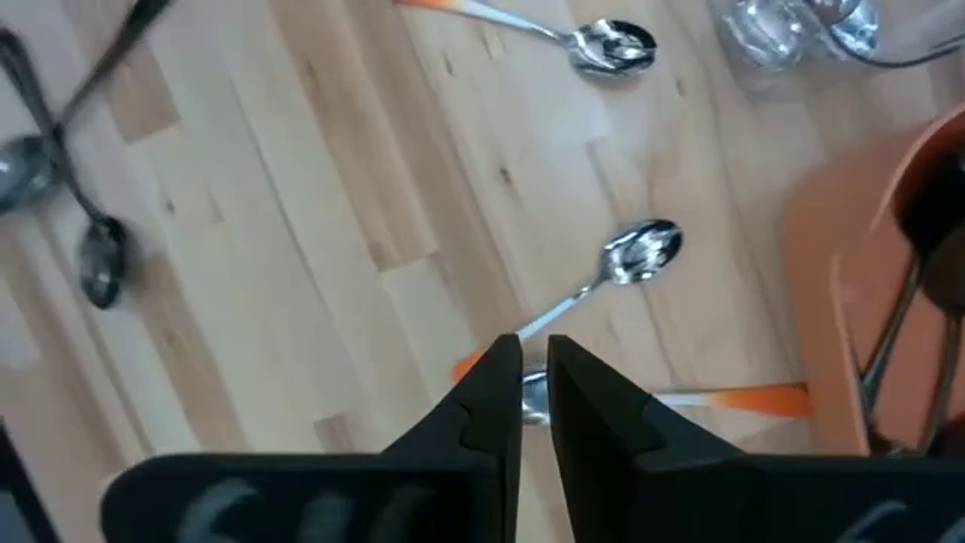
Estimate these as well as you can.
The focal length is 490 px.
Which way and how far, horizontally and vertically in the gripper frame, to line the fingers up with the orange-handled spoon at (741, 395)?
15.0 centimetres to the right, then 12.6 centimetres down
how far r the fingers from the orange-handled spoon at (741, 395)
25.7 centimetres
